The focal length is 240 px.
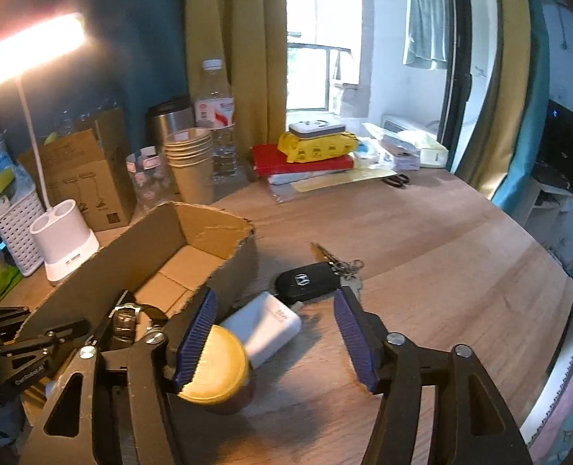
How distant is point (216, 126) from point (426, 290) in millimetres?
382

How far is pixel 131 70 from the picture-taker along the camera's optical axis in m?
0.28

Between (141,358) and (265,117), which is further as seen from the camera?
(265,117)

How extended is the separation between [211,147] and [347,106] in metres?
2.06

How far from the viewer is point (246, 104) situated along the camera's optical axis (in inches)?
16.09

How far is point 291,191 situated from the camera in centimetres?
40.5

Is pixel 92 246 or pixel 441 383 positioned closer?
pixel 441 383

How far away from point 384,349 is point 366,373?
0.01 metres

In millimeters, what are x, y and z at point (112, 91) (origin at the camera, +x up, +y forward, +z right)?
(233, 279, -285)

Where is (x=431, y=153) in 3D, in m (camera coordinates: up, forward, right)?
(0.175, 0.462, 0.328)

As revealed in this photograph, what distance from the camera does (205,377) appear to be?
122 mm

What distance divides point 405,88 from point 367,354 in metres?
2.62

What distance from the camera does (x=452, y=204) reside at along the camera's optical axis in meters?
0.37

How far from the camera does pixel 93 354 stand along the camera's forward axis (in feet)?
0.18

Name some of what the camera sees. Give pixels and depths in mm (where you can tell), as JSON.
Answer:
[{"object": "water bottle", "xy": [217, 125]}, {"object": "Honda car key", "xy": [308, 282], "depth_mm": 239}, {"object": "yellow-lidded jar", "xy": [219, 371], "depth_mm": 126}, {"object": "white power bank", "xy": [266, 328], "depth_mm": 188}, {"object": "wooden desk", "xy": [417, 252], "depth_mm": 287}]

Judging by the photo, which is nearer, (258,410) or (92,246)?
(258,410)

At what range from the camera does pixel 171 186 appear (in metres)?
0.34

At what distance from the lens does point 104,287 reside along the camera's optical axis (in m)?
0.20
